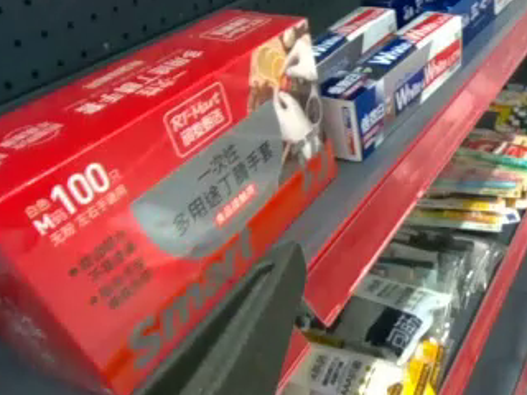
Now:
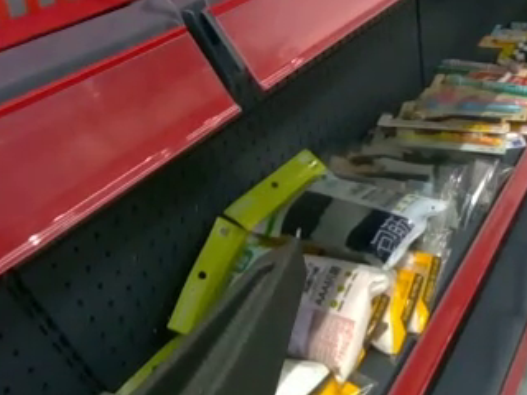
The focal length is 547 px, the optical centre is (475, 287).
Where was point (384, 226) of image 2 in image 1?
[397, 324]
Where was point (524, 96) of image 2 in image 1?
[518, 169]
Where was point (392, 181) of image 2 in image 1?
[402, 269]
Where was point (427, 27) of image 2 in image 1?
hidden
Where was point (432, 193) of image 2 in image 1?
[436, 283]
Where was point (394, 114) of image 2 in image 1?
hidden
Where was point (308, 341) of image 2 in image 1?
out of view
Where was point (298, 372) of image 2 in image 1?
out of view
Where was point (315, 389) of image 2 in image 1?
out of view
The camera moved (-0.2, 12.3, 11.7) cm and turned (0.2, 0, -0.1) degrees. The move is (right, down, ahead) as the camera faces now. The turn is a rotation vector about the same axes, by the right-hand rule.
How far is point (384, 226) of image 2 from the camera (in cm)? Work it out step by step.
Match in image 1: (397, 324)
Lens distortion: small
Corrected for the turn = (397, 324) rotated by (-0.2, 0, 0.1) degrees = (397, 326)
Parallax in y = 326 - 226 = 100 px
Pixels from centre = 326 - 287 = 39 px
Depth = (focal length × move down - pixels from centre × move ahead) / parallax = (547 × 12.3 - 39 × 11.7) / 100 = (6728.1 - 456.3) / 100 = 6271.8 / 100 = 62.7 cm
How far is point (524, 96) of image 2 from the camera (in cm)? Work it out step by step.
Match in image 1: (518, 169)
Lens distortion: small
Corrected for the turn = (518, 169) rotated by (-0.2, 0, 0.1) degrees = (518, 171)
Parallax in y = 171 - 96 = 75 px
Pixels from centre = 171 - 287 = -116 px
Depth = (focal length × move down - pixels from centre × move ahead) / parallax = (547 × 12.3 - (-116) × 11.7) / 75 = (6728.1 - (-1357.2)) / 75 = 8085.3 / 75 = 107.8 cm
